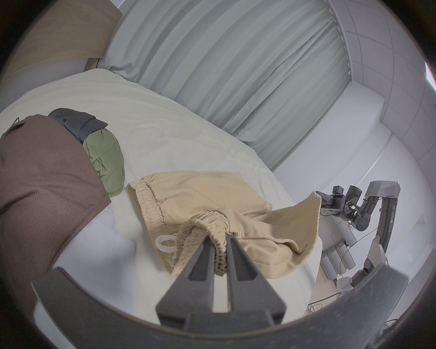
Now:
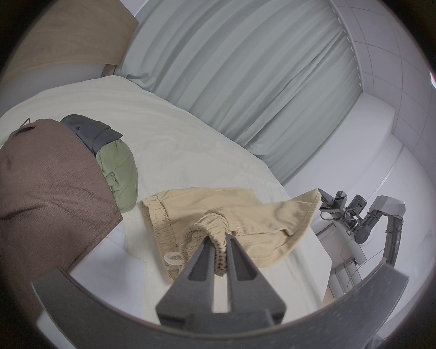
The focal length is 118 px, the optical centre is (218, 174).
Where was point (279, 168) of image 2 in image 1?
[267, 154]
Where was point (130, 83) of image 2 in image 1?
[114, 74]
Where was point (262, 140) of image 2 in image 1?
[249, 127]
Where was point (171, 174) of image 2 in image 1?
[157, 159]
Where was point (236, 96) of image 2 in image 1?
[223, 83]
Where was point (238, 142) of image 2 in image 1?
[225, 129]
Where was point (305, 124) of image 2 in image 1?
[292, 110]
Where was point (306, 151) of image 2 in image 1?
[294, 137]
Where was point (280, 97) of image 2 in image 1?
[266, 84]
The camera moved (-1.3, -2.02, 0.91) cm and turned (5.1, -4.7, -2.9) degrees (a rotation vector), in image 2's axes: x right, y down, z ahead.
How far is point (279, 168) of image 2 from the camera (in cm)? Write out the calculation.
In image 1: (267, 154)
Lens distortion: too large to triangulate
Depth ≈ 181.3 cm
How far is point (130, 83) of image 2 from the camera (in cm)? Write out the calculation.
In image 1: (114, 74)
Lens distortion: too large to triangulate
Depth ≈ 60.1 cm
